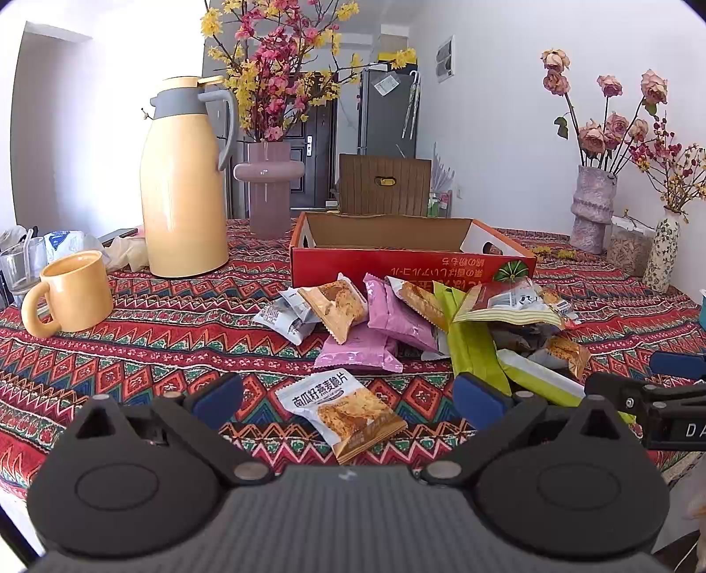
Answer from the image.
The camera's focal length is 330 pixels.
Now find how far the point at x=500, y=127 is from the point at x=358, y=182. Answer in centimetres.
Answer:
85.9
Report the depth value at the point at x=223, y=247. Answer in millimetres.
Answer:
503
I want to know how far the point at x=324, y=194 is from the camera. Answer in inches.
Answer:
183.6
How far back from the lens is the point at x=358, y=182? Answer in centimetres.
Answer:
134.4
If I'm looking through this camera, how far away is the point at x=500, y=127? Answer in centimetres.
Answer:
143.8
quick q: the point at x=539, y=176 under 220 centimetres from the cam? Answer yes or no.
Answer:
Yes
